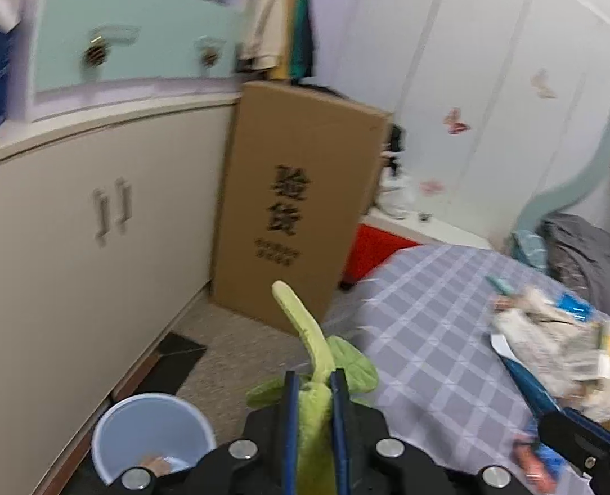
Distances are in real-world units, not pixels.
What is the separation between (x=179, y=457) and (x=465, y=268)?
778 millimetres

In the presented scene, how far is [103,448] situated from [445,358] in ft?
2.15

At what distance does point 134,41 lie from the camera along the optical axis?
60.5 centimetres

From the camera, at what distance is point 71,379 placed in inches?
23.98

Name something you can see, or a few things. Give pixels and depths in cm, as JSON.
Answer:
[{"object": "tall cardboard box", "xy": [291, 205], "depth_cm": 107.6}, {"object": "pale blue bin", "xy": [150, 438], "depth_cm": 67.0}, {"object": "green plush leafy toy", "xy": [317, 424], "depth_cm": 9.4}, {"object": "long cream cabinet", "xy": [27, 266], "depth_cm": 44.3}, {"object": "checked bed", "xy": [426, 334], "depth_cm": 29.6}]

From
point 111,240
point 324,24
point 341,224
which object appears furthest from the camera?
point 324,24

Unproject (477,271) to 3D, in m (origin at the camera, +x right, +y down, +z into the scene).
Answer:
(0.247, 0.028, 0.452)

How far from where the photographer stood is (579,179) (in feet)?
4.39

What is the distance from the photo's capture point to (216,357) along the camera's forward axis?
3.579 ft

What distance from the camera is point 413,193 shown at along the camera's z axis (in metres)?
1.54

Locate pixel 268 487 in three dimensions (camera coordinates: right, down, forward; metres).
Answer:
(-0.008, 0.051, 0.061)

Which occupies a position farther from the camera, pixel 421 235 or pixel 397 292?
pixel 421 235

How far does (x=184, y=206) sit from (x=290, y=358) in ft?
2.06

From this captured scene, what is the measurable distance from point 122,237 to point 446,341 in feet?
2.26

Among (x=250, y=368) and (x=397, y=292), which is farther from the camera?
(x=250, y=368)

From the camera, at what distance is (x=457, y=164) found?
5.074 ft

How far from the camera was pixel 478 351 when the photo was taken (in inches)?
11.48

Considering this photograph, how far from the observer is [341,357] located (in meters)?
0.15
